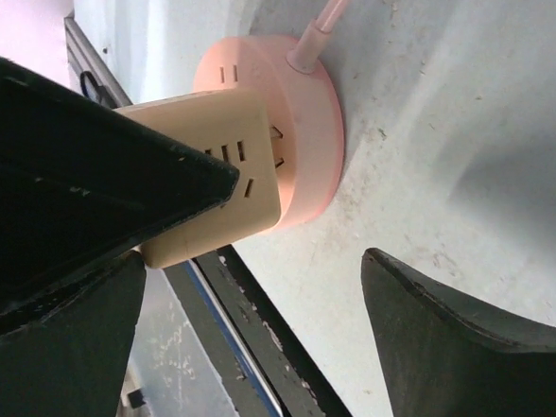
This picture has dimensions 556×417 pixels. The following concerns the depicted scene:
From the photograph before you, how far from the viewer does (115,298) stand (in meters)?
0.116

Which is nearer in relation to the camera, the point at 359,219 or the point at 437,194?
the point at 437,194

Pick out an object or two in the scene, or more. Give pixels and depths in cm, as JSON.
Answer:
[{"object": "cube", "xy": [250, 160], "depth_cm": 15.4}, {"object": "socket", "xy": [312, 103], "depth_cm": 17.0}]

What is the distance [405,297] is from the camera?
10.6cm

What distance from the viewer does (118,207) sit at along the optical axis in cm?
11.7

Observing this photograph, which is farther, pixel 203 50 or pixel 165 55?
pixel 165 55

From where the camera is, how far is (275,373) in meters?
0.285

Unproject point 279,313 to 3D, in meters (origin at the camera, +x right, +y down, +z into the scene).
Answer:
(0.000, 0.070, 0.274)

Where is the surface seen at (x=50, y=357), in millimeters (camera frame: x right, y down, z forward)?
(-46, 30, 79)

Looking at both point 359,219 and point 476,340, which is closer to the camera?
point 476,340

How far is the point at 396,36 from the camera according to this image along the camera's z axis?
155mm

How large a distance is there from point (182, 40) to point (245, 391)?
280 mm

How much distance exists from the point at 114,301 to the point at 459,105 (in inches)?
5.01

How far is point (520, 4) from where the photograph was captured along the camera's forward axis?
4.72 inches

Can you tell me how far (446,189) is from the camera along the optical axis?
151 millimetres

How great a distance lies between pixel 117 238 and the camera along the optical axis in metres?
0.121

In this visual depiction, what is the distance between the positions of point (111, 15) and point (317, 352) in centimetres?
41.0

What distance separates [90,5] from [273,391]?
1.618 ft
